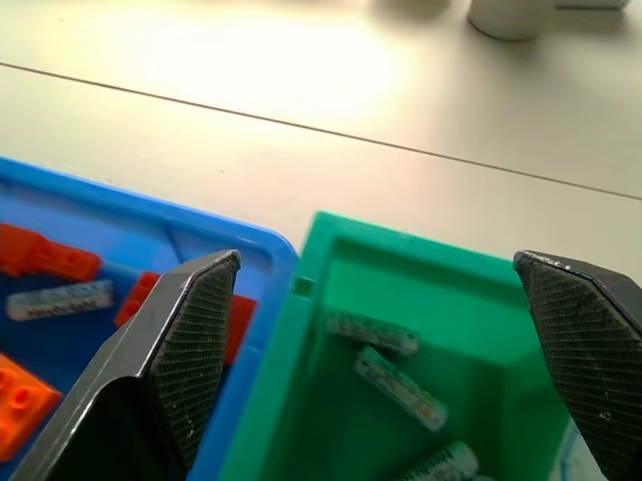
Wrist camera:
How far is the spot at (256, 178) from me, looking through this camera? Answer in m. 0.255 m
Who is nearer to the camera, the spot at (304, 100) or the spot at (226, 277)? the spot at (226, 277)
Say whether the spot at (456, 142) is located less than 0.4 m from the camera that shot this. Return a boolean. true
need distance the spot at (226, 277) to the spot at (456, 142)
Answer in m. 0.242 m
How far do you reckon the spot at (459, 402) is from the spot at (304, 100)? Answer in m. 0.228 m
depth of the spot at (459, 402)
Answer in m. 0.189 m
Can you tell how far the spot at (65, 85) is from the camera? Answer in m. 0.291 m
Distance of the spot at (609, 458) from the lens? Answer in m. 0.066 m
